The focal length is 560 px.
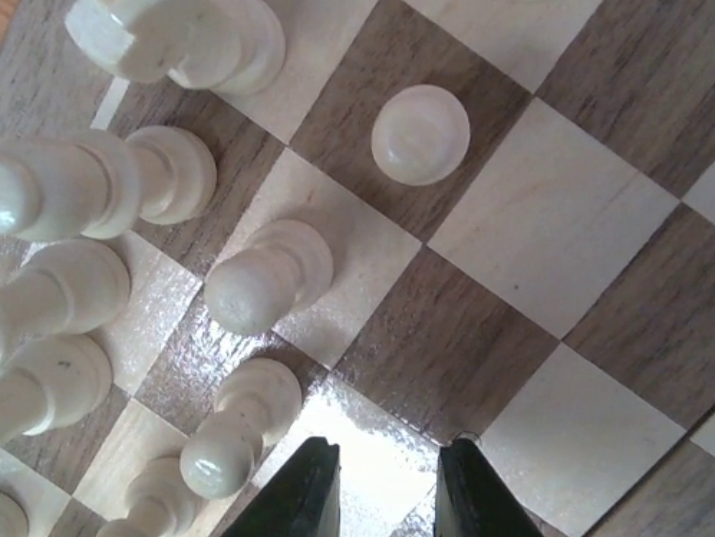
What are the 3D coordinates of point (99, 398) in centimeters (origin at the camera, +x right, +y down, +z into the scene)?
(-5.1, 2.6, 11.5)

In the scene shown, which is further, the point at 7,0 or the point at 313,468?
the point at 7,0

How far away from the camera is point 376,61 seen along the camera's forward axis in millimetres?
93

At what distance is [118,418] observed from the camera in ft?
0.392

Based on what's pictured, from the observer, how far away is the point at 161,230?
0.107 meters

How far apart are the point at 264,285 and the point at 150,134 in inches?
1.46

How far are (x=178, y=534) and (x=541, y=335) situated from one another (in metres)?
0.081

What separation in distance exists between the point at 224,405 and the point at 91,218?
0.040 m

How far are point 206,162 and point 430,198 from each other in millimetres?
39

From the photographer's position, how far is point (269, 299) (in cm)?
7.8

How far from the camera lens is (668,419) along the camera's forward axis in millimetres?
97

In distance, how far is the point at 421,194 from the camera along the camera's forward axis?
97 millimetres

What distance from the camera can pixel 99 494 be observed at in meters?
0.125

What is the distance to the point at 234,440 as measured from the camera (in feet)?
0.286

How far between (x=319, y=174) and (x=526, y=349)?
0.158 feet

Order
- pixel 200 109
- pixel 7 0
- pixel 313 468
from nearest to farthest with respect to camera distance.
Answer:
1. pixel 313 468
2. pixel 200 109
3. pixel 7 0

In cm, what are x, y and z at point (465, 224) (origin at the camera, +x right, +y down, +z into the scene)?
(1.9, -0.8, 9.6)

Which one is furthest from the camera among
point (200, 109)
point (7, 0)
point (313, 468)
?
point (7, 0)

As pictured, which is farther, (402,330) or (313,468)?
(402,330)

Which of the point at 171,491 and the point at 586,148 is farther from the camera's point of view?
the point at 171,491

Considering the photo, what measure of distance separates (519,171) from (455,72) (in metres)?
0.019

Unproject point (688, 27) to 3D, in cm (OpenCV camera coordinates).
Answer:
(5.1, -3.7, 8.3)

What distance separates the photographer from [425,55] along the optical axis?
0.300 feet
